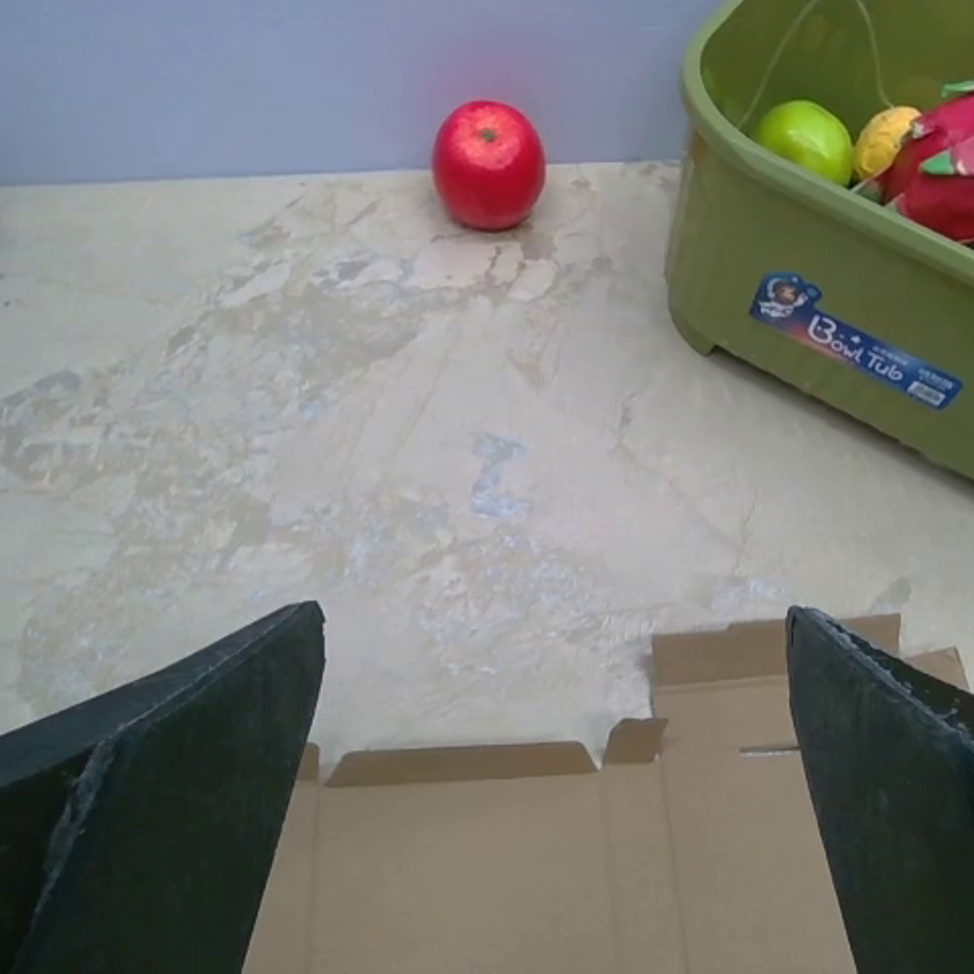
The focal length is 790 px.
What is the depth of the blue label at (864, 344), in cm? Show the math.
Real size ≈ 11.8 cm
Edges: (760, 288), (957, 394)
Size in pixels = sqrt((957 - 760)^2 + (394 - 288)^2) = 224 px
Distance from the camera = focal length * real size / size in pixels = 790 * 11.8 / 224 = 41.6 cm
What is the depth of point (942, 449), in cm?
45.8
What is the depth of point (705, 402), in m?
0.499
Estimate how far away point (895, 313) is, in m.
0.395
